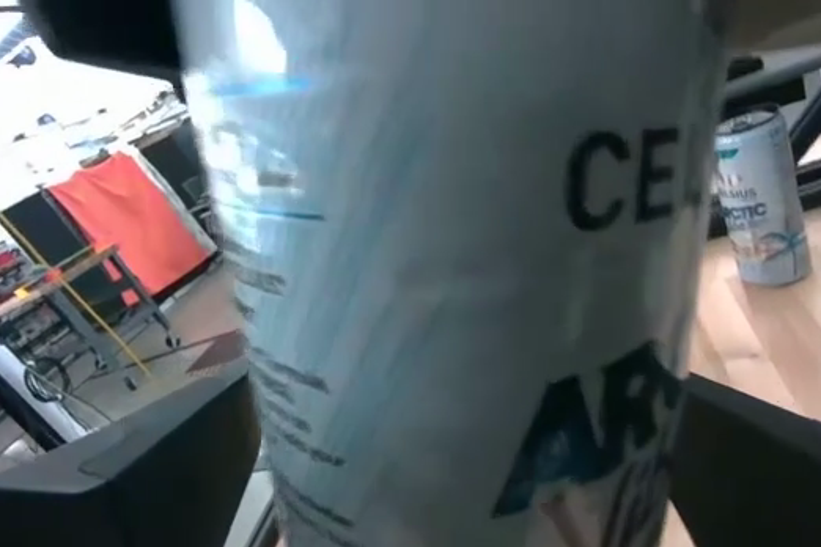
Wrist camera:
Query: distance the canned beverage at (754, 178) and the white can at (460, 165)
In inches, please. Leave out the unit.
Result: 19.0
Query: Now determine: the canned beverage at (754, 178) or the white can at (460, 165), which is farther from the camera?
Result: canned beverage
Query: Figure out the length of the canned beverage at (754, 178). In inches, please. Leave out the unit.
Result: 6.2
